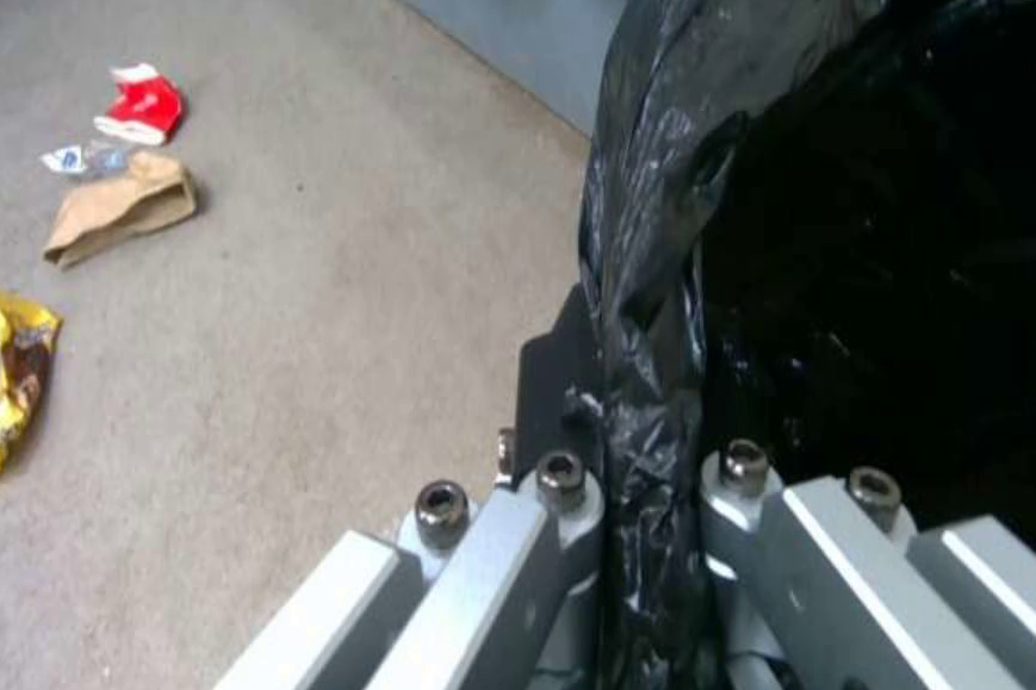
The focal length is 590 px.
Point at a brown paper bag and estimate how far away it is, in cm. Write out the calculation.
Position in the image: (119, 210)
Opposite edges: (51, 229), (191, 174)
Size in the image = √((191 − 51)² + (229 − 174)²) = 150 px
Physical size ≈ 18.8 cm
Depth = focal length × physical size / size in the image = 590 × 18.8 / 150 = 73.9 cm
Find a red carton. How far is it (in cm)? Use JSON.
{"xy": [141, 107], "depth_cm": 86.0}
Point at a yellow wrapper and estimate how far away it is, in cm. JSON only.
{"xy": [8, 384], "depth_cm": 63.4}
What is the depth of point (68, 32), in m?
1.101
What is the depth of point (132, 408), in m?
0.615
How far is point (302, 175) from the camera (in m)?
0.754
